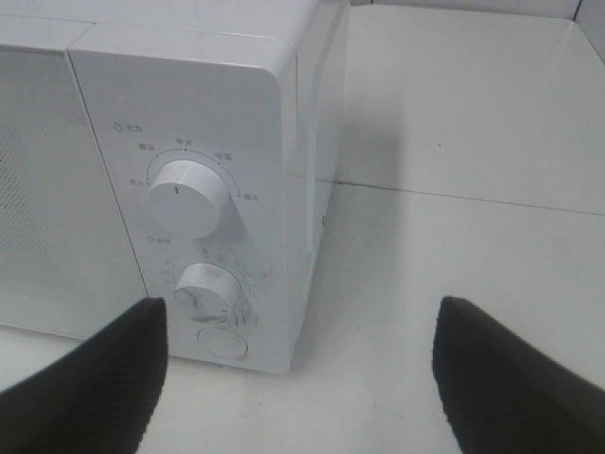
Prompt: Along the line the hand is pointing, how far ahead of the fingertips does the knob at (187, 196) lie, in cm?
Response: 10.9

Prompt: Please give the horizontal and the vertical move that line up the jaws with the round button at (219, 340). [cm] Use signs: + is right and up.
Response: -5.4, -13.1

Prompt: How far left or right should I steer the arm to line up with the knob at (187, 196), in cm? Count right as positive.
Response: -5.2

